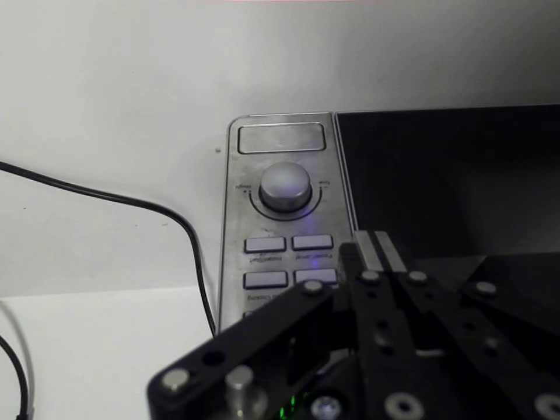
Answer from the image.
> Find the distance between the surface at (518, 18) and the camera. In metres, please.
0.254
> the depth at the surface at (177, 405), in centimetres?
7.8
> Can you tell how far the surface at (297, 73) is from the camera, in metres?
0.282
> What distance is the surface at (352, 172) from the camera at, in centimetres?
25.8
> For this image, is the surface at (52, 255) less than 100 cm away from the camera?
yes
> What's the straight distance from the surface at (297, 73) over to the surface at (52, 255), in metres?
0.361
